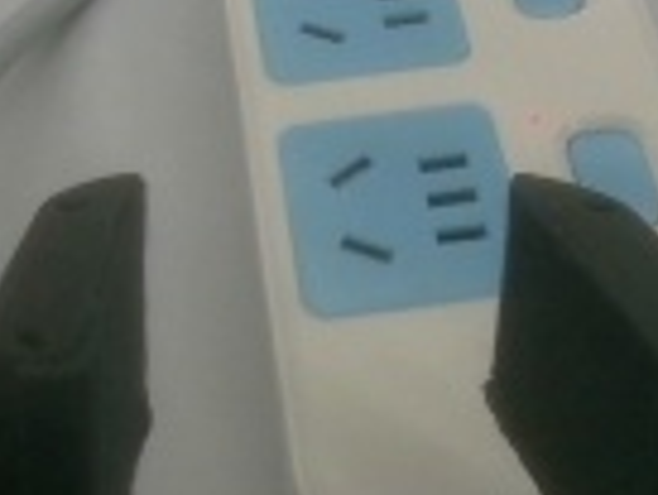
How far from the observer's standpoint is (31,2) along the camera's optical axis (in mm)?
206

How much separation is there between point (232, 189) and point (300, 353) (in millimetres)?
56

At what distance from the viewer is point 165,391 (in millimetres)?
177

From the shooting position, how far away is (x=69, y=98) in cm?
20.6

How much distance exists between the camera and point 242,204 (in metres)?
0.194

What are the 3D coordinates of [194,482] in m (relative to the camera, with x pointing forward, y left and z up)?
(0.169, 0.022, -0.038)

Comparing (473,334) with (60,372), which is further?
(473,334)

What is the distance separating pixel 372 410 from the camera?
0.476 feet

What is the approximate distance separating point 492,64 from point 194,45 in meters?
0.068

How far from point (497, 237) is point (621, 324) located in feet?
0.262

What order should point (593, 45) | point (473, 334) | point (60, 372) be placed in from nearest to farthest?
point (60, 372) → point (473, 334) → point (593, 45)

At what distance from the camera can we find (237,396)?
176mm

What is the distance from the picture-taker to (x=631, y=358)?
77 mm

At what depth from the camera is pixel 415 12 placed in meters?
0.178

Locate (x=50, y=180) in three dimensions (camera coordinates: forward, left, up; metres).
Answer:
(0.196, 0.054, 0.013)

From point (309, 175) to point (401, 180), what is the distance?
14 mm

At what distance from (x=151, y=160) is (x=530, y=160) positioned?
0.074m

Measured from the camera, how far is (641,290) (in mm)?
81

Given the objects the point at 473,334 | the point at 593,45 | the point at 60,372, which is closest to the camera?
the point at 60,372

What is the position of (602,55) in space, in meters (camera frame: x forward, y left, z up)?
(0.174, -0.044, 0.032)

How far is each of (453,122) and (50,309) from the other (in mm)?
102
